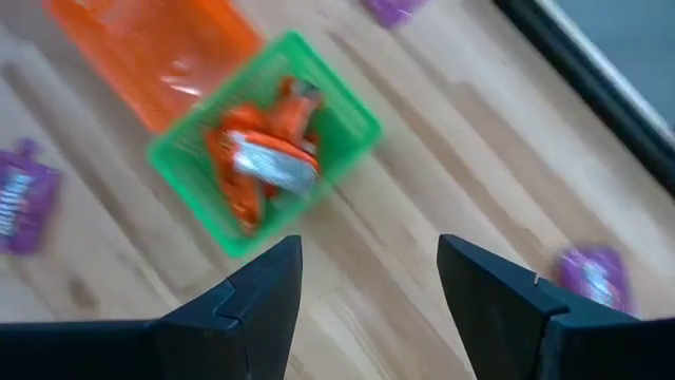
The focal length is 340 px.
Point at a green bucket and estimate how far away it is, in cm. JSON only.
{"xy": [345, 125], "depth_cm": 31.3}
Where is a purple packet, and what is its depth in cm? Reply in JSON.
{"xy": [29, 179], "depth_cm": 31.7}
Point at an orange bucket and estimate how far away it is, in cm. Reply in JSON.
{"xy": [165, 46], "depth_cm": 32.6}
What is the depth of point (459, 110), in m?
0.321
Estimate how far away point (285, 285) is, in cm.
8.3
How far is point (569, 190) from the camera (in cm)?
31.5
